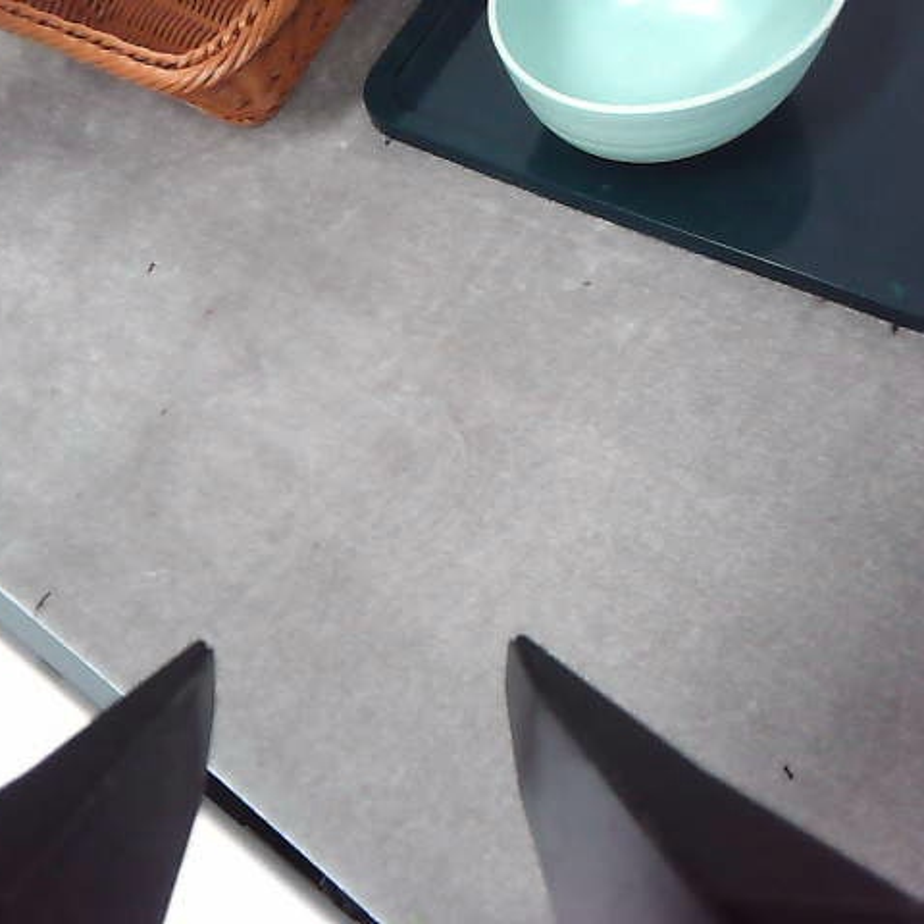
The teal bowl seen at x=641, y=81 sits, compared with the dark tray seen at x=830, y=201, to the left in the photo.
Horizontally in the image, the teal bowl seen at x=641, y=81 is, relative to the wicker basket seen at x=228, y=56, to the right.
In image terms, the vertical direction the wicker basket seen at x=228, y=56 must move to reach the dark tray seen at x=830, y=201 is down.
